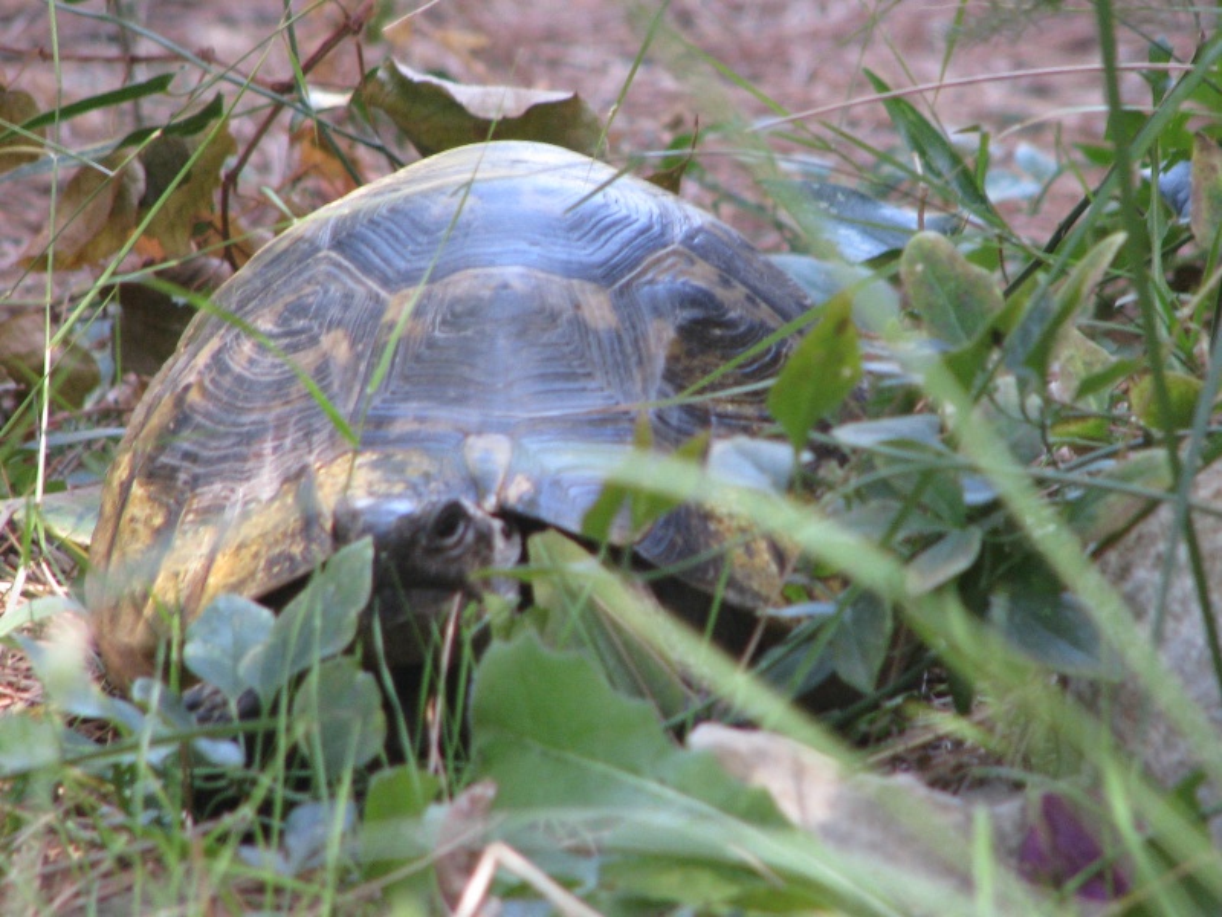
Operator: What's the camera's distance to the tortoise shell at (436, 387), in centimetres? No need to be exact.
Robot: Around 41 centimetres.
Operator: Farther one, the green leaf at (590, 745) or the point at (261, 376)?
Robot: The point at (261, 376), by depth.
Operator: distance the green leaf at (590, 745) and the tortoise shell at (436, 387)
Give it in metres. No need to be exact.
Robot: Straight line: 0.13 metres.
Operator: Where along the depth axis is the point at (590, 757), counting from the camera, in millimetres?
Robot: Somewhere near 302 millimetres.
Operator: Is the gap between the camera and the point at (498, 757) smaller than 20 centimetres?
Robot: No
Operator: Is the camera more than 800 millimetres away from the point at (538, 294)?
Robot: No
